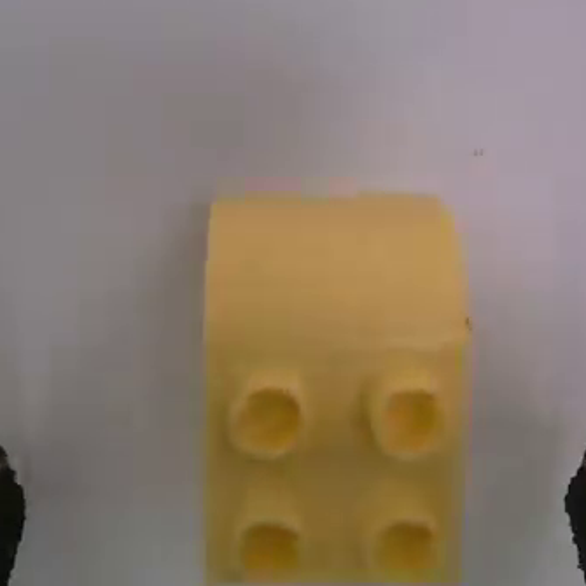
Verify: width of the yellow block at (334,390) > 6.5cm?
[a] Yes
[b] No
b
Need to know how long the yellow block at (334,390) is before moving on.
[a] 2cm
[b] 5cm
b
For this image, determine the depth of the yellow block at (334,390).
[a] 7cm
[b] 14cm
a
